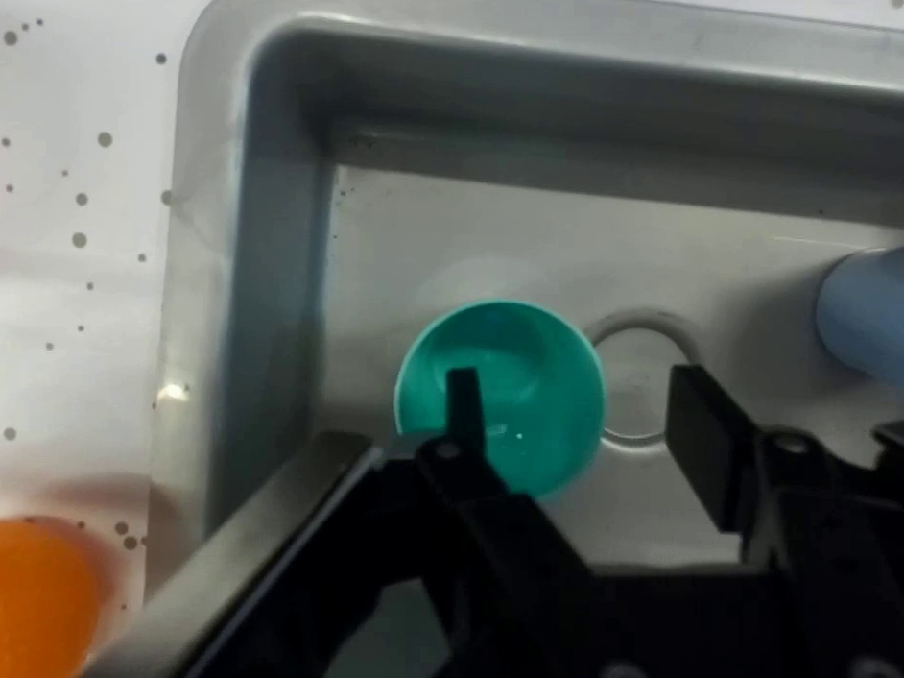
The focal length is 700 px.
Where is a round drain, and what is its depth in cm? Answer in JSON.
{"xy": [639, 338], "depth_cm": 21.1}
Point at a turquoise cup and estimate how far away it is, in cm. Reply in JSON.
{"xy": [536, 463], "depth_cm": 19.4}
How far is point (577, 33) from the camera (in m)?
0.15
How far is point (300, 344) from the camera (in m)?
0.20
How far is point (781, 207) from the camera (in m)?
0.21
